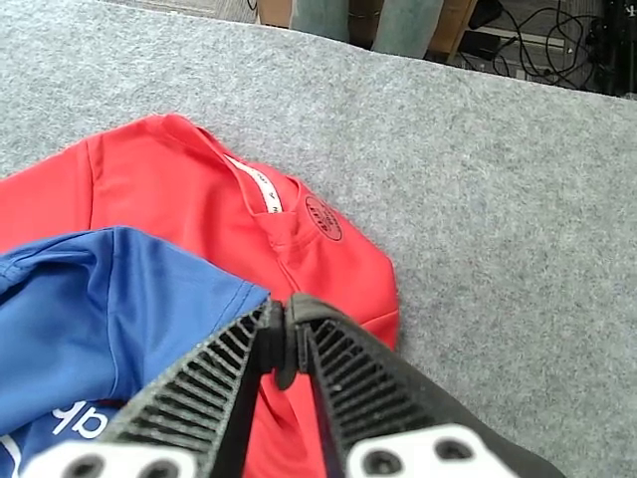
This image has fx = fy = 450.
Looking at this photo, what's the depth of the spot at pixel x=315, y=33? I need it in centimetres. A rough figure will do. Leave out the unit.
90
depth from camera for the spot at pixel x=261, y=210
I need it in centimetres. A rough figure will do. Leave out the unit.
25
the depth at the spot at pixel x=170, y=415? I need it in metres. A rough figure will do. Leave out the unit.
0.09
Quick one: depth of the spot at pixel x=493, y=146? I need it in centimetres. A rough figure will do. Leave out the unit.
31
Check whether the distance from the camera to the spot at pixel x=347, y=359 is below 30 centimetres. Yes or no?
yes
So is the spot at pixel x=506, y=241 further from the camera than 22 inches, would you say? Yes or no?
no
